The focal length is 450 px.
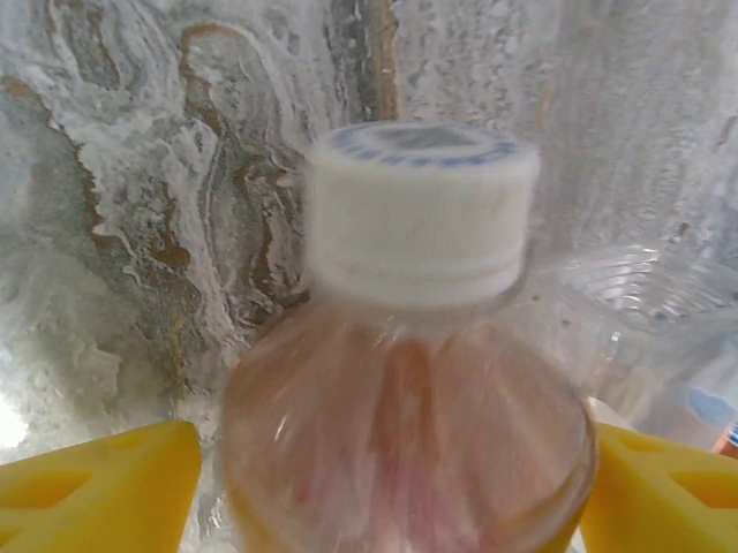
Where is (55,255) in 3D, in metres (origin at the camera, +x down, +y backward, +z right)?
(-0.004, -0.077, -0.055)

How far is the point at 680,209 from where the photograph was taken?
0.498 feet

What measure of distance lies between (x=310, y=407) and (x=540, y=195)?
3.13 inches

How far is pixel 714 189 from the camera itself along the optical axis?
6.12 inches

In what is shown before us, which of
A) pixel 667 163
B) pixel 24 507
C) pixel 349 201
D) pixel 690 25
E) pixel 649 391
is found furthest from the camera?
pixel 649 391

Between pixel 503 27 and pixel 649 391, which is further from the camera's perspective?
pixel 649 391

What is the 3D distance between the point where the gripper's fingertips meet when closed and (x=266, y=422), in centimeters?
2.4

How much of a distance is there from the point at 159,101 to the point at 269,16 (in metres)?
0.023

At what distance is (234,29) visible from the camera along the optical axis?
0.238 feet

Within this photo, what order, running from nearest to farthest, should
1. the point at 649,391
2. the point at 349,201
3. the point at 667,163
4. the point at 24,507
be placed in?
the point at 24,507 → the point at 349,201 → the point at 667,163 → the point at 649,391

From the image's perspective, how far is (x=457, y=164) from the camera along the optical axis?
0.293ft

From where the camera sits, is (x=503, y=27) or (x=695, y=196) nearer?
(x=503, y=27)

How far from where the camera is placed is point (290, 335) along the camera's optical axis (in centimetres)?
10.3

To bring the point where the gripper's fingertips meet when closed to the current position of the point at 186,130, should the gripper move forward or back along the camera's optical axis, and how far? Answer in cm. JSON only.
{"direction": "back", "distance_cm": 1.7}

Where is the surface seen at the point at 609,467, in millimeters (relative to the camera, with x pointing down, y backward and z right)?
(32, -75, 39)

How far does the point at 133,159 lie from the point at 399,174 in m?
0.046

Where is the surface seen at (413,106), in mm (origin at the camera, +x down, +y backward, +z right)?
(-35, -92, 8)

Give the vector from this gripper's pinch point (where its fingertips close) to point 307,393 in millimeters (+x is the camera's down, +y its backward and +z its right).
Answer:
(-11, -1, -15)

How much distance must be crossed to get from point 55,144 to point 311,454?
6.9 centimetres

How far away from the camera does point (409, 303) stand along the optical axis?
0.099m

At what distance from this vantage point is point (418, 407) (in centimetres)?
9.4

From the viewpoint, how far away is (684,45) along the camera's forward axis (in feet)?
0.384

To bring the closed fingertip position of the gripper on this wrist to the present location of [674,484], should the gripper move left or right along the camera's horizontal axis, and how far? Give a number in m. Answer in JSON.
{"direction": "right", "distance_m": 0.042}

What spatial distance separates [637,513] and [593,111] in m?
0.092

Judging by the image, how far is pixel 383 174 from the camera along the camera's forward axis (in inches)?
3.24

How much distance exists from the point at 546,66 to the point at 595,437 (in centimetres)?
7.9
